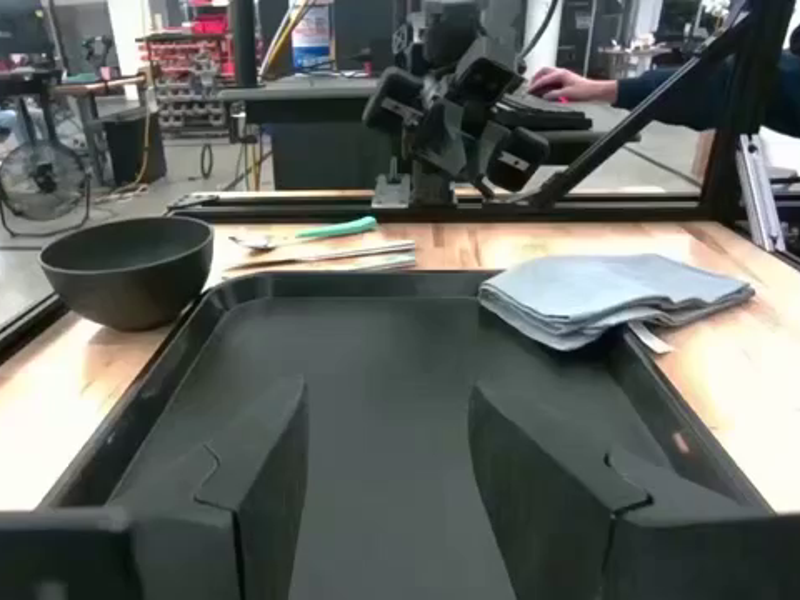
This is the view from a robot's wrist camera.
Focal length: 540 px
Is the bowl @ (140, 269) less than 0.8 m away from the gripper tips or not? (yes/no)
Answer: yes
How far forward, along the gripper's axis, is the grey cloth napkin @ (562, 297) from the tips of the jaws? Tell me briefly.
Answer: 0.327 m more.
Should the TCP slide left or right to align with the grey cloth napkin @ (562, 297)? Tell me briefly.
Answer: Right!
